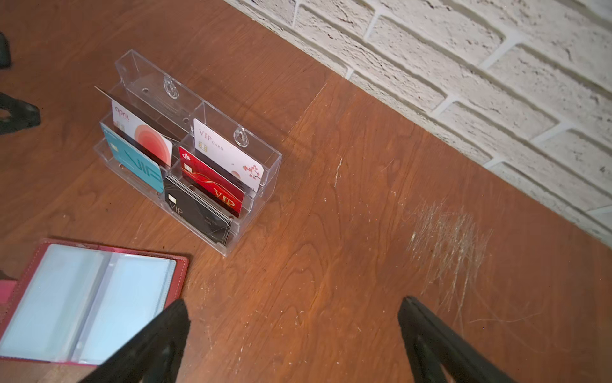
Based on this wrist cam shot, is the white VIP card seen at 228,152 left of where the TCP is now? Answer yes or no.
Yes.
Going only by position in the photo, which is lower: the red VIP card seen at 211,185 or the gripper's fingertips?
The gripper's fingertips are lower in the photo.
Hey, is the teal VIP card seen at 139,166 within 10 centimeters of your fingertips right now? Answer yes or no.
No.
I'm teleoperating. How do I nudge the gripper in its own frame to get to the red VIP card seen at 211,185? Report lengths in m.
The fingertips will meet the red VIP card seen at 211,185 after a gripper-frame move of 0.090 meters left, 0.021 meters down and 0.157 meters forward.
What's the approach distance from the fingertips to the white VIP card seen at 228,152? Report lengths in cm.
Around 15.1 centimeters forward.
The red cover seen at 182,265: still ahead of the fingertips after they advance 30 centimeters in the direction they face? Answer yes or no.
No.
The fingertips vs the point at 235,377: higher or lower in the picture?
The fingertips are higher in the picture.
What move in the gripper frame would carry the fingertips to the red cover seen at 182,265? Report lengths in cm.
The fingertips will meet the red cover seen at 182,265 after a gripper-frame move of 12.7 centimeters left, 10.2 centimeters down and 12.5 centimeters forward.
